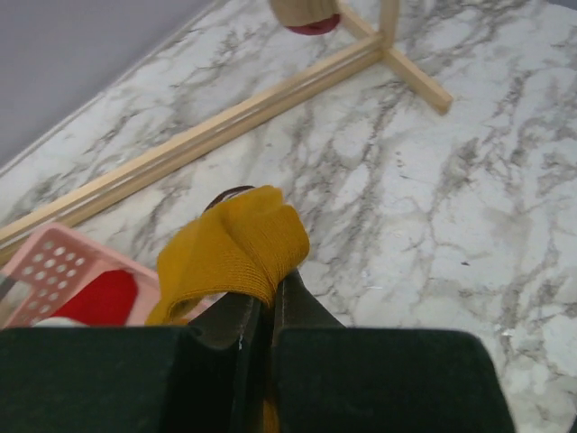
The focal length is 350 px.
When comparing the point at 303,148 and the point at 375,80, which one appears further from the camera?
the point at 375,80

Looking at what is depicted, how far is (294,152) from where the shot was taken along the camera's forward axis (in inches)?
18.27

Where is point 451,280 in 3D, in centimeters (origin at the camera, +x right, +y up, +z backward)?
(16.7, -6.3, -36.8)

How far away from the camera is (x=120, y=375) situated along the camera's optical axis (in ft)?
0.101

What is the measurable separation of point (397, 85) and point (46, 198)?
20.13 inches

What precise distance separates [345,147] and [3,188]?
1.588ft

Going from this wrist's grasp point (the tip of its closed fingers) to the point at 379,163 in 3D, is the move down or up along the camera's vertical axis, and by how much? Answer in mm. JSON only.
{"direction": "up", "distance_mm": 90}

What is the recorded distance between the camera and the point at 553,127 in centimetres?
43.6

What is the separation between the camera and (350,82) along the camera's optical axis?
0.509 meters

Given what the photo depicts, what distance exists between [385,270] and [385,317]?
51mm

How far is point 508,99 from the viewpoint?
46.4 centimetres

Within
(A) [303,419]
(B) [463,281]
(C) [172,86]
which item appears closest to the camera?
(A) [303,419]

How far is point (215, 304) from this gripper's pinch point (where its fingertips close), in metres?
0.057

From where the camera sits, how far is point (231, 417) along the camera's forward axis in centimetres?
6.0

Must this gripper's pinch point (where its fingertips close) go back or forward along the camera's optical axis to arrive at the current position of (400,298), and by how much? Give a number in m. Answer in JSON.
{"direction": "forward", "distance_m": 0.217}

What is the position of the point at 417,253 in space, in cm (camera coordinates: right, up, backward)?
(13.8, -3.6, -38.5)

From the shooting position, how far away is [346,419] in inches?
1.14

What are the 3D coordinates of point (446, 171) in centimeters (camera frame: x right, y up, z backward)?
(18.8, 5.9, -42.6)

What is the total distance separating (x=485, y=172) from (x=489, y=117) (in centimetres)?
8.8

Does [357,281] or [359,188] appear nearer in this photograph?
[357,281]

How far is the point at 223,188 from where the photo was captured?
451 millimetres

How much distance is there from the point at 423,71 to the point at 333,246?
29.9 cm

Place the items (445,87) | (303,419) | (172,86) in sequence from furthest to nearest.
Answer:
1. (172,86)
2. (445,87)
3. (303,419)

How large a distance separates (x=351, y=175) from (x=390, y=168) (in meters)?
0.050

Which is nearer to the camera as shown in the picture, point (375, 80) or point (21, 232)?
point (21, 232)

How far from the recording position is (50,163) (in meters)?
0.506

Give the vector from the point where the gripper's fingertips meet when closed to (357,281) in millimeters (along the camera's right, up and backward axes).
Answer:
(77, -46, -230)
